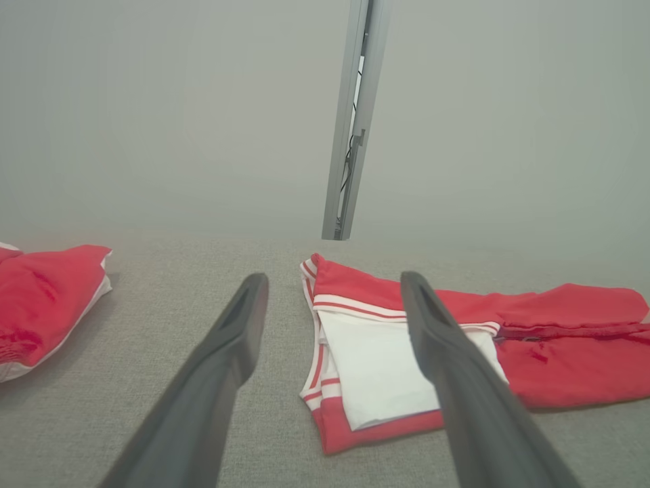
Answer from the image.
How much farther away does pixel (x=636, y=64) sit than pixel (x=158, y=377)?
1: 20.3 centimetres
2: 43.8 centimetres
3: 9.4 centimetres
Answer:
2
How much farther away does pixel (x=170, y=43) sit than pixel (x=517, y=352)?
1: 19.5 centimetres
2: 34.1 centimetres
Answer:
2
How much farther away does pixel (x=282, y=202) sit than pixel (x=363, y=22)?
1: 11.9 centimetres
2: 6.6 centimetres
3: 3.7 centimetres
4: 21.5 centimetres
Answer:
1
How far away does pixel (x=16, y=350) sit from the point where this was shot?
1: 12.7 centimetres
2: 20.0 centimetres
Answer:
2
